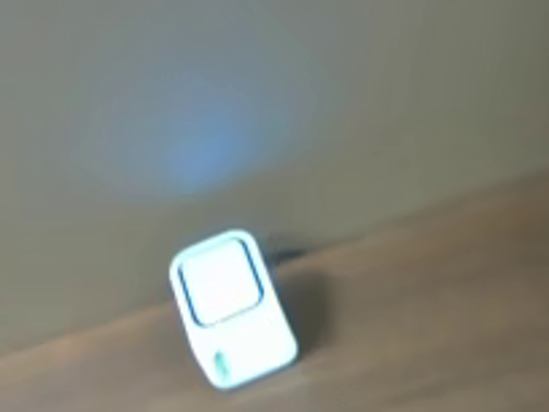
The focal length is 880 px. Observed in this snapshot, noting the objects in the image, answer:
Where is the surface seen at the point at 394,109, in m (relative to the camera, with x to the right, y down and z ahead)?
(0.117, -0.093, 0.841)

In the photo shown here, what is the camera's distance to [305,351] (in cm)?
83.3

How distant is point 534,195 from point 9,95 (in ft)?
1.686

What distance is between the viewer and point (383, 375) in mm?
775

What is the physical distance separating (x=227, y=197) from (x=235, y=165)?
0.040m

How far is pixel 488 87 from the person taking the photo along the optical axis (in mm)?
833

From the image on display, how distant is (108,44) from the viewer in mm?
778

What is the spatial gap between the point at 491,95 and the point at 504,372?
0.899 ft

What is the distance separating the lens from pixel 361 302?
33.60 inches

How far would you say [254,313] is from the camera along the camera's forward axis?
0.805 metres

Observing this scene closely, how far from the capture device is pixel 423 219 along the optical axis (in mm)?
915

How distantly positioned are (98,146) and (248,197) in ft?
0.509

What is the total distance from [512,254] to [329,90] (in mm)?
236

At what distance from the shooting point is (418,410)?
2.405 ft

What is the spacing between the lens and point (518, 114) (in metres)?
0.856

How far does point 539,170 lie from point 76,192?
1.545 feet

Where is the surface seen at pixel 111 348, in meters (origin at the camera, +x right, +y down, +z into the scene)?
(-0.168, 0.151, 0.932)

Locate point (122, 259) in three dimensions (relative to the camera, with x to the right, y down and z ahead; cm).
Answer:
(-15.5, 5.7, 92.7)
